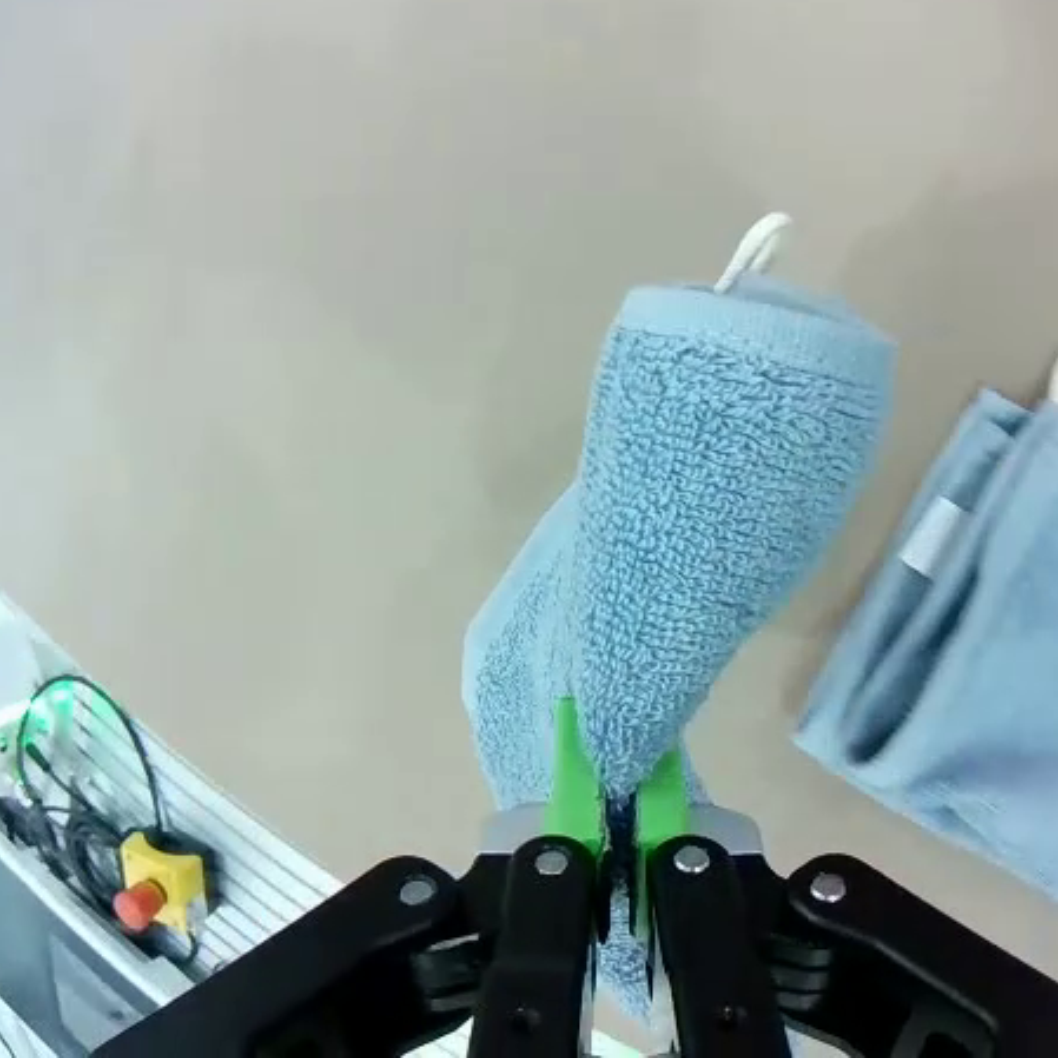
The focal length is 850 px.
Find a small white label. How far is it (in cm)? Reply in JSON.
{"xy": [931, 538], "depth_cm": 33.6}
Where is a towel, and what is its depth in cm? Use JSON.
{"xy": [1052, 682], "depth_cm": 30.5}
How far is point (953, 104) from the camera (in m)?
0.321
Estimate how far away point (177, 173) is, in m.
0.467
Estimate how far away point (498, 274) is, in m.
0.396
